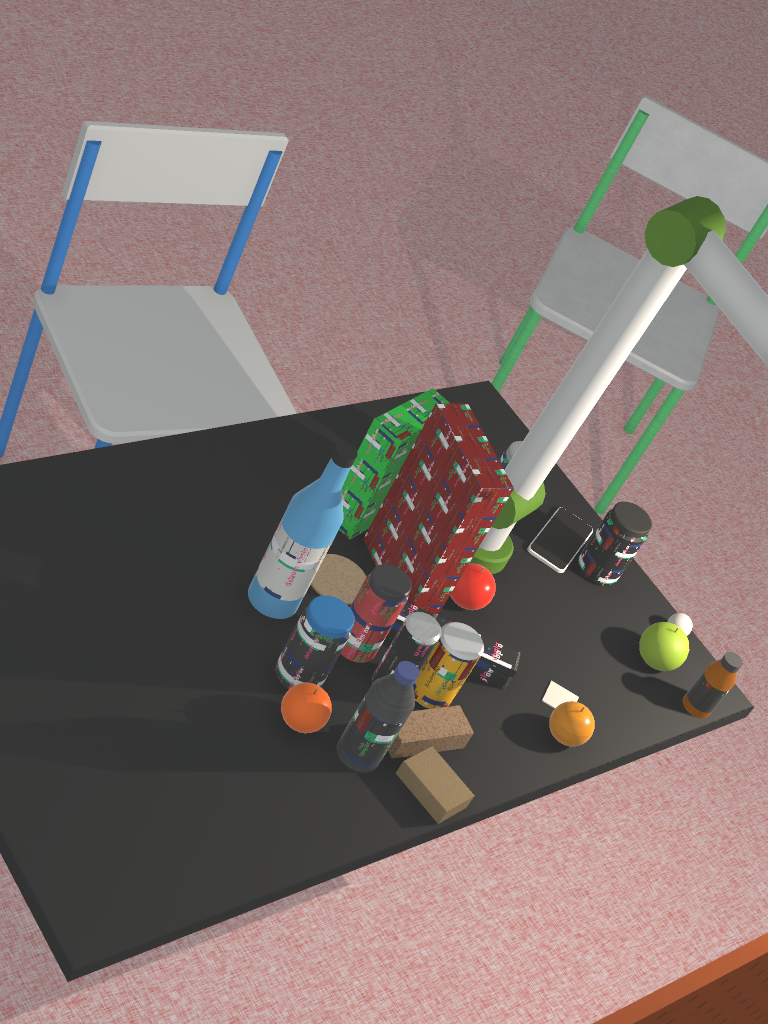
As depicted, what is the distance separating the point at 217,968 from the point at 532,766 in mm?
884

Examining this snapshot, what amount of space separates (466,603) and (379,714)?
38.3cm

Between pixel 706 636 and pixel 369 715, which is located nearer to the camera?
pixel 369 715

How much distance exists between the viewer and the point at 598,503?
4239 mm

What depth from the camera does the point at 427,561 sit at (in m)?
2.407

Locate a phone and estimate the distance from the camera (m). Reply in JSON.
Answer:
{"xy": [560, 540], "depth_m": 2.726}

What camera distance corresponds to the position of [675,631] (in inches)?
101.31

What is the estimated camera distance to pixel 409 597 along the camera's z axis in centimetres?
245.2

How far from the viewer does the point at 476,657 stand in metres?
2.305

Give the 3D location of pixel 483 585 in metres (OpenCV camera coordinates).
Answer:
(0.147, 0.109, 2.503)

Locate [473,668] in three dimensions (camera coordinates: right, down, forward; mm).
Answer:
(129, 226, 2441)

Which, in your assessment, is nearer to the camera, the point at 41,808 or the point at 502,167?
the point at 41,808

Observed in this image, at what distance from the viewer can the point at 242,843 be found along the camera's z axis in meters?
2.098

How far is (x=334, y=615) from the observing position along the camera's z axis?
2.234m

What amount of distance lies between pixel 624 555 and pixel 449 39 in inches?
139.38

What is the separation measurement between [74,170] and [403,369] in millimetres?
1412

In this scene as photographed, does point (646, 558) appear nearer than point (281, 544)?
No

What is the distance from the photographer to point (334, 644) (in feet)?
7.313
